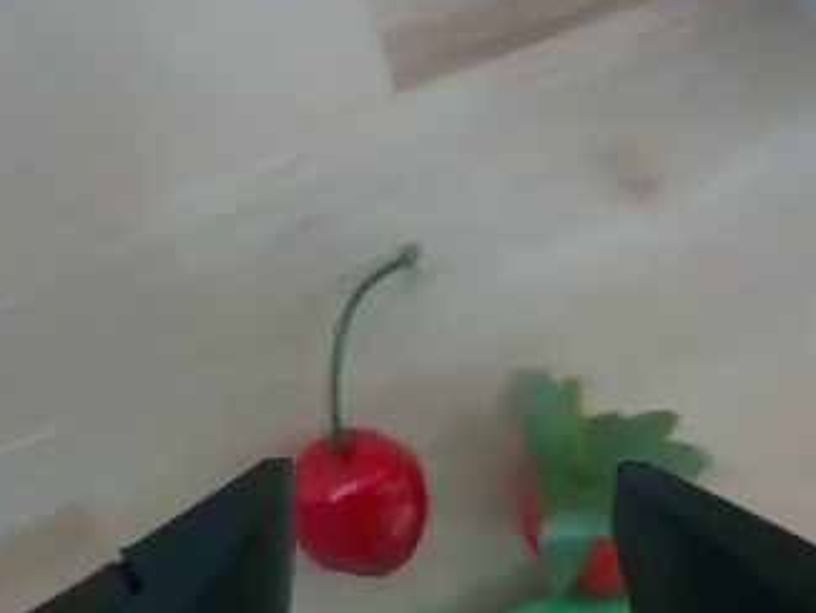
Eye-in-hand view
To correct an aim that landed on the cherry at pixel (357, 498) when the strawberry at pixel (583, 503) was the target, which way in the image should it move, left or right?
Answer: Right.
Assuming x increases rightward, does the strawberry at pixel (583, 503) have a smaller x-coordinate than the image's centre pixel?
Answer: No.
